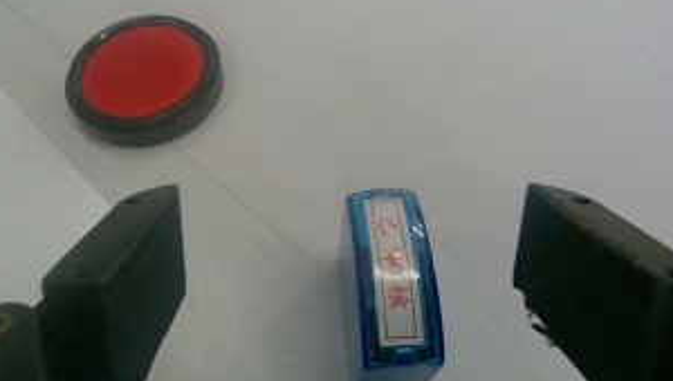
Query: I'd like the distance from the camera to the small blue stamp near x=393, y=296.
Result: Somewhere near 11.7 cm.
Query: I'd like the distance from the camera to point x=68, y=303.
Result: Somewhere near 6.4 cm.
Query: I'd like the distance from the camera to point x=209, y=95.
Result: Somewhere near 20.7 cm.
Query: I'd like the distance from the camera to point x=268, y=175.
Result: Somewhere near 19.9 cm.
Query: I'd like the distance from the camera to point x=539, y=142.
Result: Somewhere near 20.7 cm.
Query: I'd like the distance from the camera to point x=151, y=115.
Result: Somewhere near 19.8 cm.
